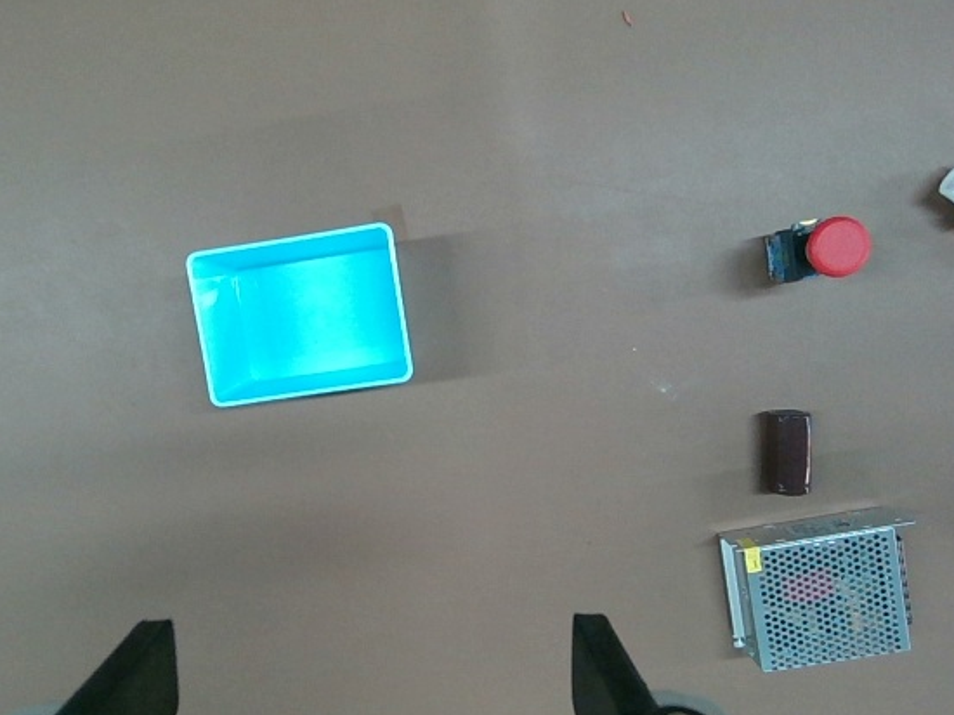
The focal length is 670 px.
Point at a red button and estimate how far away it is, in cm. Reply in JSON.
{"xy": [840, 242], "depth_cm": 43.2}
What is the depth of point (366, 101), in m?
0.51
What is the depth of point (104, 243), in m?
0.53
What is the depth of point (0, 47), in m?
0.52
